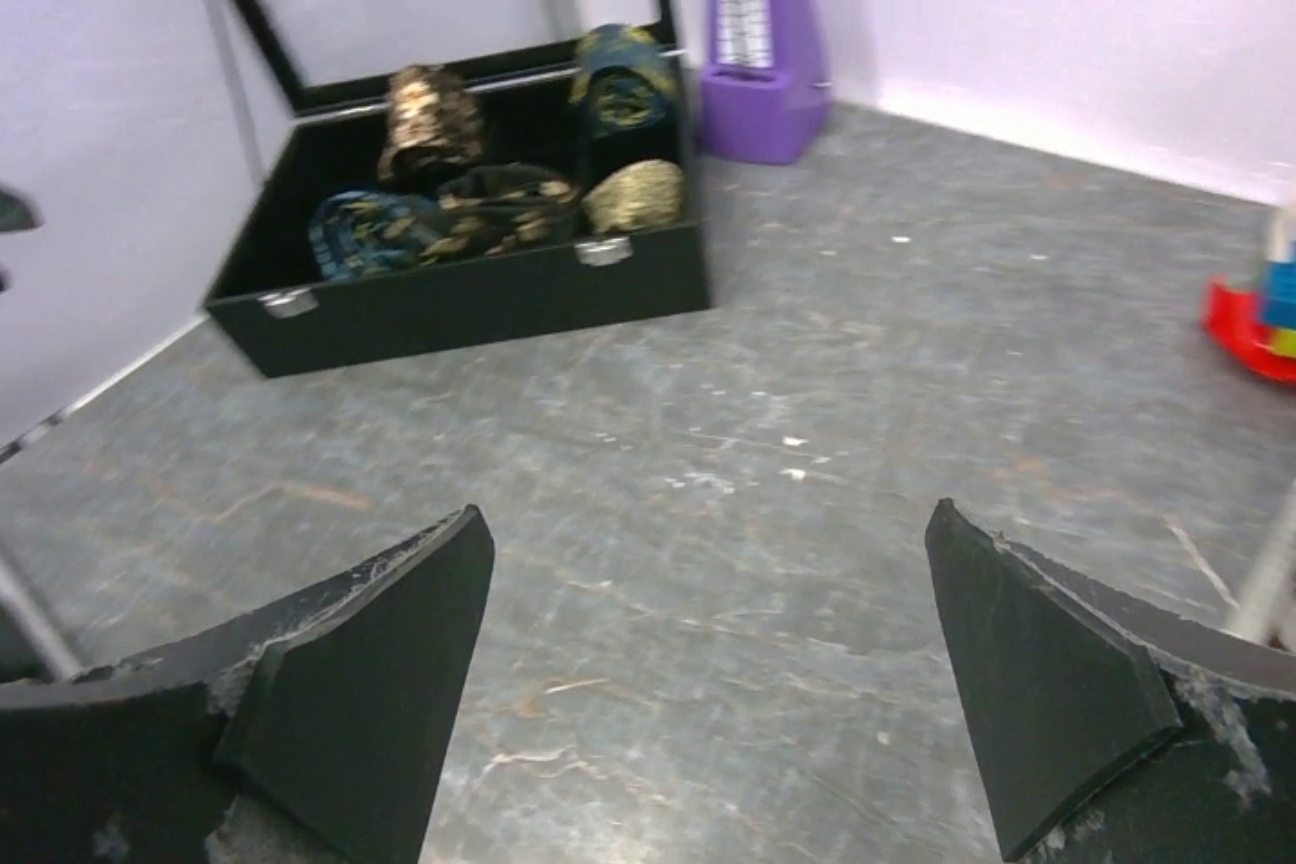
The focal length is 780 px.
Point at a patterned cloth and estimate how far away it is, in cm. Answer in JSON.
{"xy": [626, 98], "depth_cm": 61.4}
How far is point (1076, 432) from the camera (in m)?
0.455
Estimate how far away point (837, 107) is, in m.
0.708
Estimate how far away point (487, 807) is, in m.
0.373
